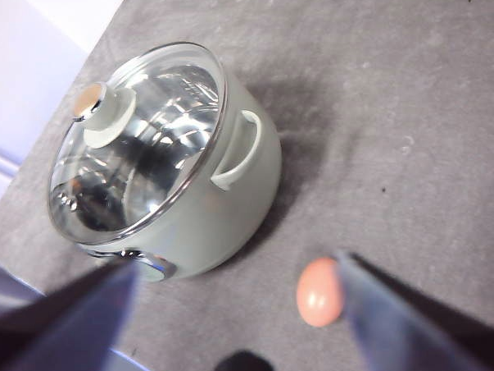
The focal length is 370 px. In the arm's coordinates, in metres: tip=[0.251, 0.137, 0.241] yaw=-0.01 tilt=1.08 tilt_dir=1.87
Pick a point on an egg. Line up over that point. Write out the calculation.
Egg: pixel (321, 290)
Going straight down, the gripper lands at: (373, 366)
Error right in the image ≈ -0.024 m
Error up in the image ≈ 0.054 m
Image right, in the arm's axes = (cos(yaw), sin(yaw)) = (cos(-0.01), sin(-0.01)) = (1.000, -0.010)
Image up, in the arm's axes = (-sin(yaw), cos(yaw)) = (0.010, 1.000)
Move = error right × image right + error up × image up = -0.024 × (1.000, -0.010) + 0.054 × (0.010, 1.000) = (-0.023, 0.054) m
New position = tip + move = (0.251, 0.137) + (-0.023, 0.054) = (0.228, 0.191) m
Length of the move = √((-0.023)² + 0.054²) = 0.059 m
Lined up already (within 0.02 m)? 0.059 ≥ 0.02, so no
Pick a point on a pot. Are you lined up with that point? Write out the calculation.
Pot: pixel (240, 186)
Going straight down, the gripper lands at: (373, 366)
Error right in the image ≈ -0.072 m
Error up in the image ≈ 0.143 m
Image right, in the arm's axes = (cos(yaw), sin(yaw)) = (cos(-0.01), sin(-0.01)) = (1.000, -0.010)
Image up, in the arm's axes = (-sin(yaw), cos(yaw)) = (0.010, 1.000)
Move = error right × image right + error up × image up = -0.072 × (1.000, -0.010) + 0.143 × (0.010, 1.000) = (-0.071, 0.144) m
New position = tip + move = (0.251, 0.137) + (-0.071, 0.144) = (0.180, 0.281) m
Length of the move = √((-0.071)² + 0.144²) = 0.161 m
Lined up (within 0.02 m)? 0.161 ≥ 0.02, so no
